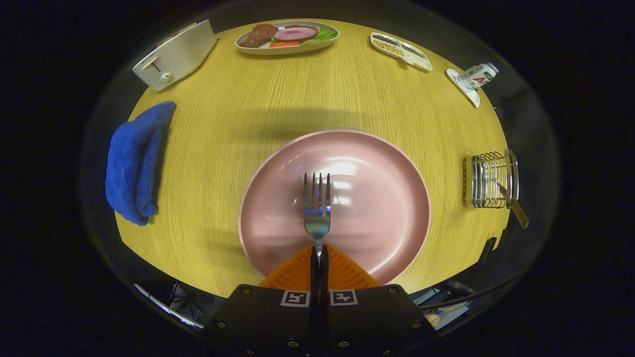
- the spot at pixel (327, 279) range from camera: 0.084 meters
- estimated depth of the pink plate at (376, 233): 0.163 meters
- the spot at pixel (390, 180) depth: 0.166 meters
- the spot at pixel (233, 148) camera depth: 0.162 meters
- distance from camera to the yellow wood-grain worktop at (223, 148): 0.161 meters
